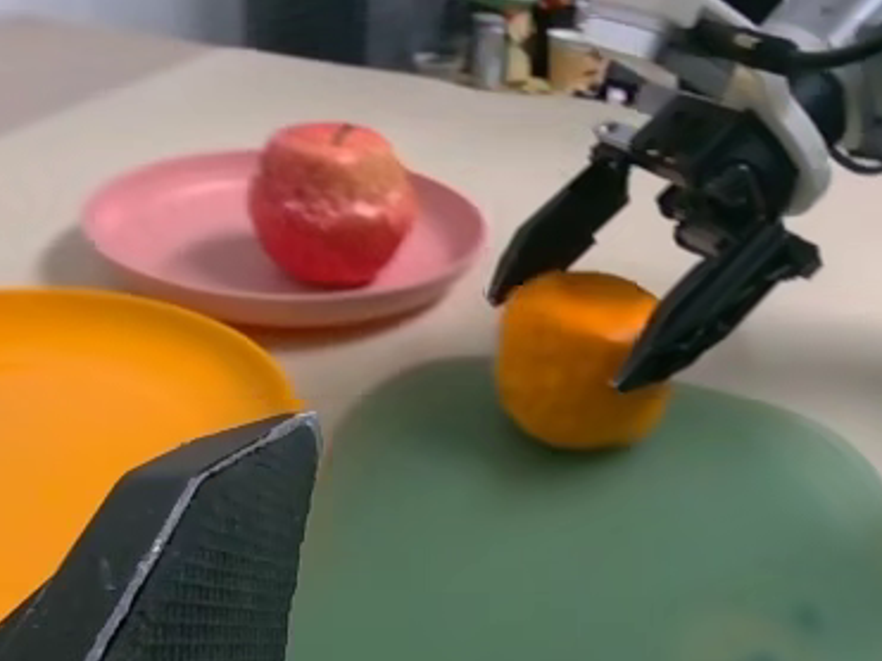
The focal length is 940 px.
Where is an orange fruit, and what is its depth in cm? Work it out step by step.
Pixel: (569, 331)
Edge pixels: (583, 274), (583, 448)
Size in pixels = 448 − 274 = 174 px
Physical size ≈ 6.4 cm
Distance from the camera = focal length × physical size / size in pixels = 940 × 6.4 / 174 = 34.6 cm
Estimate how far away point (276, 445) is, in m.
0.089
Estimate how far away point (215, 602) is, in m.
0.074
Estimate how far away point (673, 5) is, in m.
0.312
